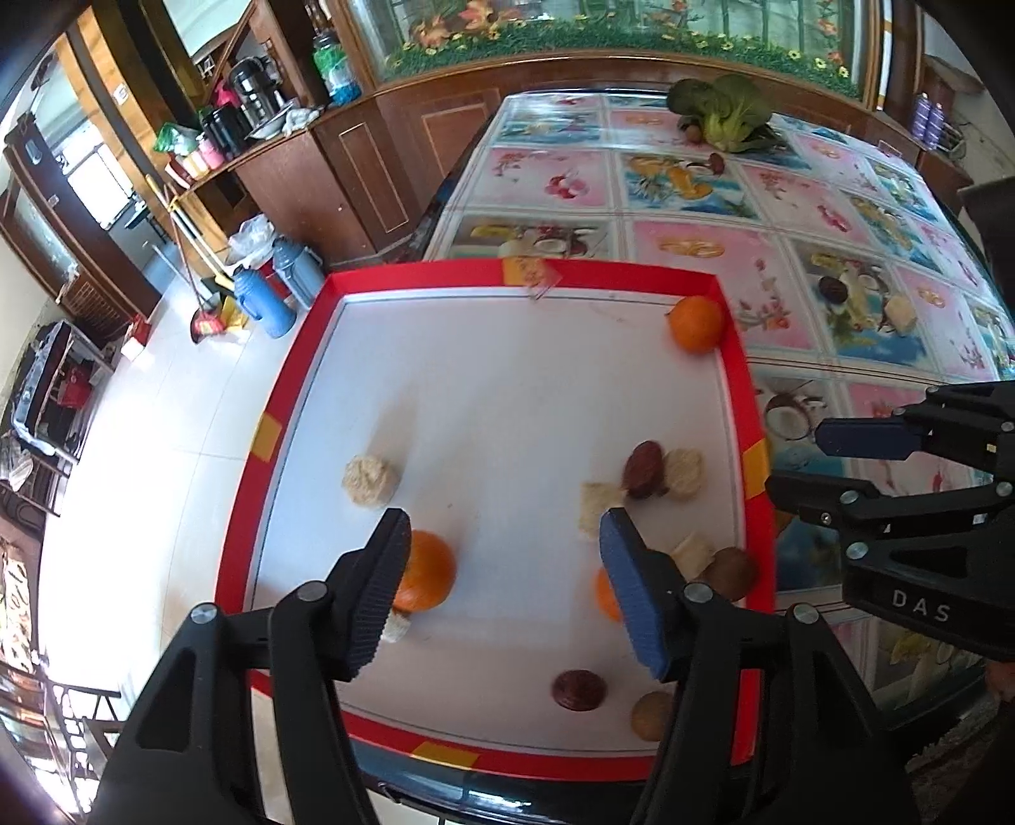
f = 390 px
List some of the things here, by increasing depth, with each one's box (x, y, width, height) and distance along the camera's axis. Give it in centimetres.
1. brown round nut: [631, 692, 42, 50], 11.5 cm
2. brown round nut: [551, 670, 56, 42], 12.4 cm
3. brown round nut: [700, 547, 59, 55], 13.4 cm
4. orange fruit: [594, 567, 28, 55], 13.7 cm
5. orange fruit: [393, 530, 64, 82], 14.4 cm
6. brown round nut: [622, 441, 42, 58], 16.6 cm
7. orange fruit: [667, 296, 58, 59], 18.9 cm
8. blue thermos bottle: [233, 268, 63, 70], 126.5 cm
9. blue thermos bottle: [273, 236, 52, 74], 127.8 cm
10. white plastic bag: [228, 214, 49, 56], 133.9 cm
11. red broom: [170, 213, 55, 128], 158.4 cm

